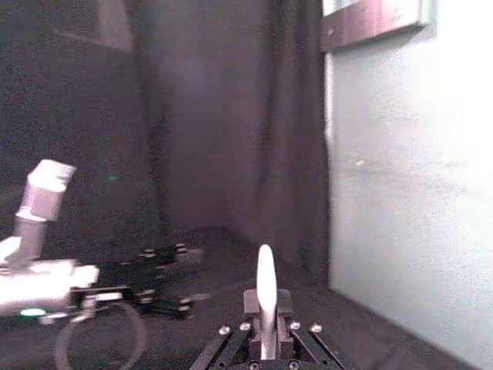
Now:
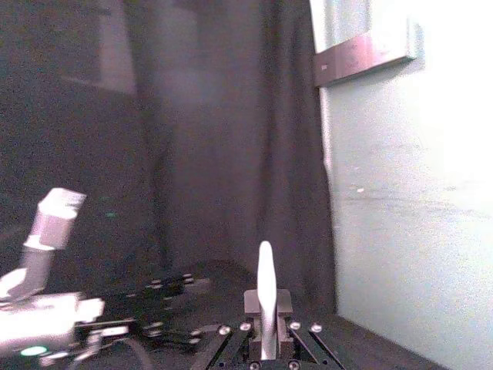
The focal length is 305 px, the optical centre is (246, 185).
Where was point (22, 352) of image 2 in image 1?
[22, 312]
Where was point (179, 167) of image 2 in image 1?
[177, 133]
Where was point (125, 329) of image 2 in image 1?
[118, 295]
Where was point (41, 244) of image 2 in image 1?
[32, 215]
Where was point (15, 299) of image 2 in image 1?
[11, 265]
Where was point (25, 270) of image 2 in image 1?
[20, 238]
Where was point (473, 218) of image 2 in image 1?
[469, 196]
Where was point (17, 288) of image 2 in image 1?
[13, 255]
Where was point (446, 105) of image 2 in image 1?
[455, 79]
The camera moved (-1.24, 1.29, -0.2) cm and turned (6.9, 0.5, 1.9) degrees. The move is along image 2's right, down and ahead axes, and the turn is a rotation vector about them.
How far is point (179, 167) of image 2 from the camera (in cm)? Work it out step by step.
Match in image 1: (177, 133)
Lens distortion: small
Without the rotation = (177, 133) rotated by (-6.9, -0.5, -1.9) degrees = (174, 172)
Shift in x = 174 − 179 = -5 px, too small to triangulate
Estimated depth ≈ 79.4 cm
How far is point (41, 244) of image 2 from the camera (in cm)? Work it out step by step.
Match in image 1: (32, 215)
Lens distortion: small
Without the rotation = (32, 215) rotated by (-6.9, -0.5, -1.9) degrees = (25, 260)
Shift in x = 25 − 41 = -16 px
Pixels from centre = 25 − 246 = -221 px
Depth = (focal length × move right − pixels from centre × move ahead) / shift = (305 × (-1.24) − (-221) × (-0.2)) / (-16) = (-378.2 − 44.2) / (-16) = -422.4 / (-16) = 26.4 cm
